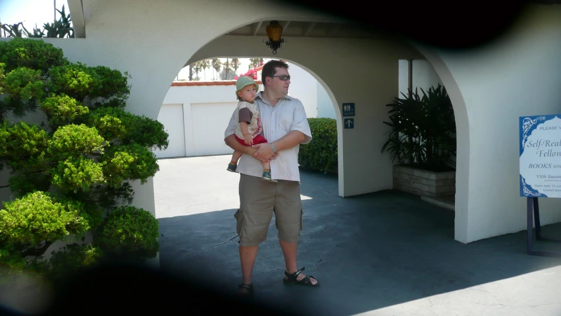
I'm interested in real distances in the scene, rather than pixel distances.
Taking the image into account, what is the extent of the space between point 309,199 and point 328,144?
118 inches

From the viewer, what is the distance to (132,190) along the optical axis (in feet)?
11.2

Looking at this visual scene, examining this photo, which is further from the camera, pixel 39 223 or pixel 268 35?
pixel 268 35

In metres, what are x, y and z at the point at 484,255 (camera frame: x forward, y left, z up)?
(4.54, -2.06, -0.98)

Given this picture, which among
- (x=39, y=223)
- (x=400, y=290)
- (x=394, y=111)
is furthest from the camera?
(x=394, y=111)

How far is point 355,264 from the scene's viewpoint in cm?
443

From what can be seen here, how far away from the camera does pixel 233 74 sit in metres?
55.3

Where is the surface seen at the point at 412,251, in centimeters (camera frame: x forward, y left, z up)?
(476, -139, -98)

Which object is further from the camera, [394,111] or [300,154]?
[300,154]

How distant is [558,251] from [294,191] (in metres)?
2.92

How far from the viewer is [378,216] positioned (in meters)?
6.29

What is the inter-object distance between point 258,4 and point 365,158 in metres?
4.31

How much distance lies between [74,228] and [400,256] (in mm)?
3160

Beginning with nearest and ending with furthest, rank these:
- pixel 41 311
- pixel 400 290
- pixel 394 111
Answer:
pixel 41 311 < pixel 400 290 < pixel 394 111

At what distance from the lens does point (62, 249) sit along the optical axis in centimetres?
361

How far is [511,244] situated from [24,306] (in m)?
4.57

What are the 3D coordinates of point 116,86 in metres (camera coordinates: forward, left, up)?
(3.31, 1.21, 0.53)

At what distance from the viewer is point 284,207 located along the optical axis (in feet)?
11.9

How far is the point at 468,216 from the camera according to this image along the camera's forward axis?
489 centimetres

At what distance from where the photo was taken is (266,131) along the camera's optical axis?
352 centimetres

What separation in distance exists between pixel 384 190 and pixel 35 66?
246 inches

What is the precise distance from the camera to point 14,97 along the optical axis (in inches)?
114
